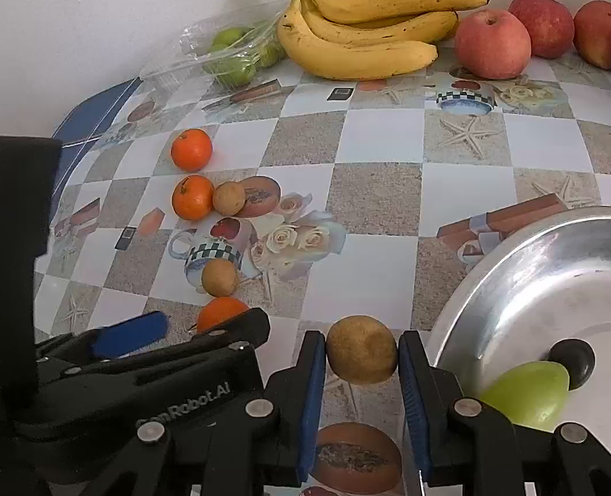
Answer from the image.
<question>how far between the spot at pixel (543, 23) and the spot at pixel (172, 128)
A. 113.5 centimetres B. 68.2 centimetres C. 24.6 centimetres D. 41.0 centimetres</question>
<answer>D. 41.0 centimetres</answer>
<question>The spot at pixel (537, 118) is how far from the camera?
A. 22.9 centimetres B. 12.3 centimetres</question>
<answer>A. 22.9 centimetres</answer>
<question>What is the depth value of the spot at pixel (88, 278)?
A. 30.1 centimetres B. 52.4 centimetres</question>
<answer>A. 30.1 centimetres</answer>
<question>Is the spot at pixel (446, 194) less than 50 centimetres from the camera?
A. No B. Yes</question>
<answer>B. Yes</answer>
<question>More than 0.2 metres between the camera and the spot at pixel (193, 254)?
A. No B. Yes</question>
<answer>B. Yes</answer>
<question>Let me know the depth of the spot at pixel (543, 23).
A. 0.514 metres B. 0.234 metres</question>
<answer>B. 0.234 metres</answer>
